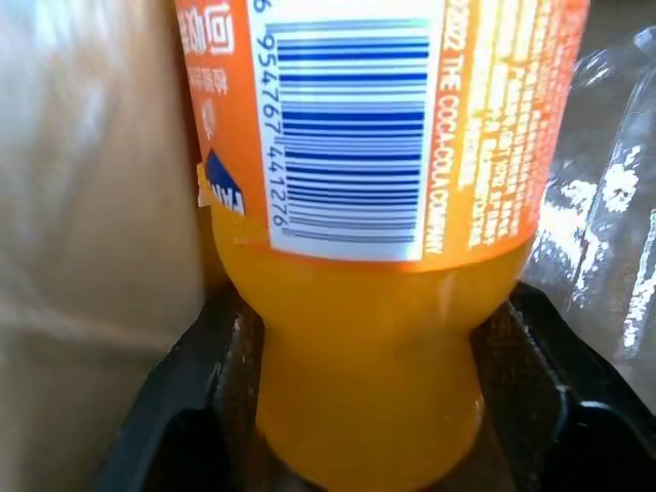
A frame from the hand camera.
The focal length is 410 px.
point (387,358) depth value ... 7 cm.
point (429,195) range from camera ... 5 cm.
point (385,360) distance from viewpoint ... 7 cm.
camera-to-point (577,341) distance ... 6 cm.
